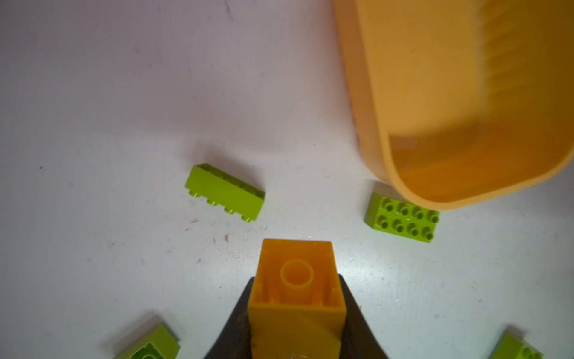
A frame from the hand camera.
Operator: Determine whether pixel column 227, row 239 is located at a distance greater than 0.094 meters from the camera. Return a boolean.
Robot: True
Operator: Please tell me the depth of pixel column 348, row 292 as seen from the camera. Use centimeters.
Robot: The camera is 7.7 centimeters from pixel column 348, row 292.
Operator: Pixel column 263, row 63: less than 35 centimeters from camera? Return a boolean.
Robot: True
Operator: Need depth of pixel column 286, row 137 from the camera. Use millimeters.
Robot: About 196 millimeters.
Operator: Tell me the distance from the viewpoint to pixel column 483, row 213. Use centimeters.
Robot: It's roughly 22.5 centimeters from the lens.
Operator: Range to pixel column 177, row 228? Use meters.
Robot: The camera is 0.197 meters from pixel column 177, row 228.
